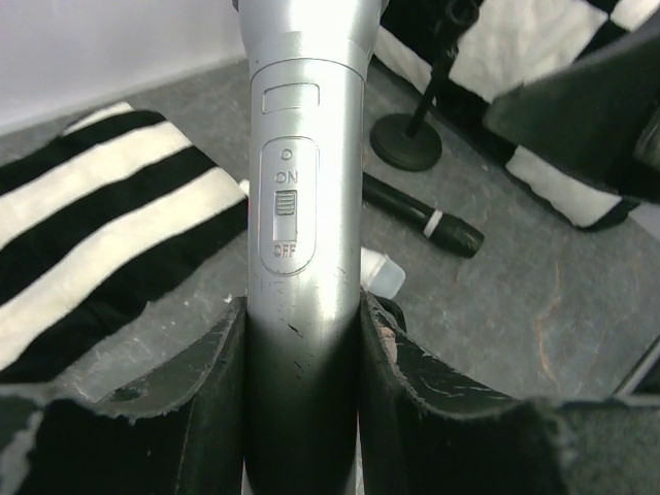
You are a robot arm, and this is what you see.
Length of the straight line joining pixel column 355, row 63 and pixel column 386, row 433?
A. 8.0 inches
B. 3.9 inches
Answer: B
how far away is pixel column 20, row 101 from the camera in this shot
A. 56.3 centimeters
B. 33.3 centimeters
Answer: A
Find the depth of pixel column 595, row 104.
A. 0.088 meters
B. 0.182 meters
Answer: B
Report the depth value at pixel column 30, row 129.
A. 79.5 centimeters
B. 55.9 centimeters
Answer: B
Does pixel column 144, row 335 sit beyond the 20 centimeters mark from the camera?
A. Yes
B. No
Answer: A
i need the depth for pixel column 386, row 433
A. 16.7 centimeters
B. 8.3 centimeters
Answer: B
